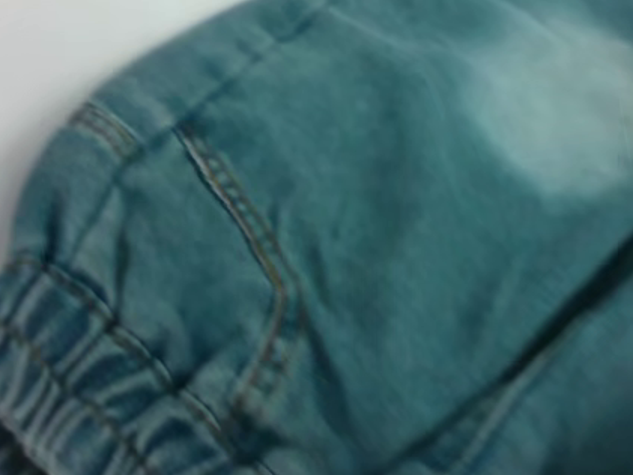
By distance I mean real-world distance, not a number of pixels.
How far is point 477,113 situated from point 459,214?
2.33 inches

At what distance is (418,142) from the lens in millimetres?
358

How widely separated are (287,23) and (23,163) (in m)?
0.130

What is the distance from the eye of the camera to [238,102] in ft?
1.077

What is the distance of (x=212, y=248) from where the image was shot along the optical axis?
0.292 meters

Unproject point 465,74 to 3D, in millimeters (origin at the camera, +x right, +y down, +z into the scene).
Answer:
(65, -71, 399)

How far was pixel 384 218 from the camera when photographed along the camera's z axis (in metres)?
0.333

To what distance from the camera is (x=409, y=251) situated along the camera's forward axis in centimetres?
32.9

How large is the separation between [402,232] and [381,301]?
0.108 ft

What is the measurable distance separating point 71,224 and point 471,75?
202 millimetres

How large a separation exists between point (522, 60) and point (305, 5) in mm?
114

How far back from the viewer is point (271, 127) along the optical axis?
1.083 feet

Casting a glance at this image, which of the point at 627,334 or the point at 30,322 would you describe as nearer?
the point at 30,322

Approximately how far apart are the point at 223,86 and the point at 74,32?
5.4cm

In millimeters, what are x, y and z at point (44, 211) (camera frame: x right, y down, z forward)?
(-80, -8, 270)

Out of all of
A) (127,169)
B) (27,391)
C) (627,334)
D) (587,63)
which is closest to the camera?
(27,391)

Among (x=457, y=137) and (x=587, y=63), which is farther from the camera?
(x=587, y=63)

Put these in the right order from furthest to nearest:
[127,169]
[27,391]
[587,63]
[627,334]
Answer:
1. [587,63]
2. [627,334]
3. [127,169]
4. [27,391]

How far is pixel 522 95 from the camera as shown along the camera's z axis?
41.4cm

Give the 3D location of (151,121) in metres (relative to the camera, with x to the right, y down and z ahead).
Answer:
(-0.054, -0.038, 0.301)

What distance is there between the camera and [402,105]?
364mm

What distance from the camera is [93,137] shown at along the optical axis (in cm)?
28.5

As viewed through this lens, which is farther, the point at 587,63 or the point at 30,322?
the point at 587,63
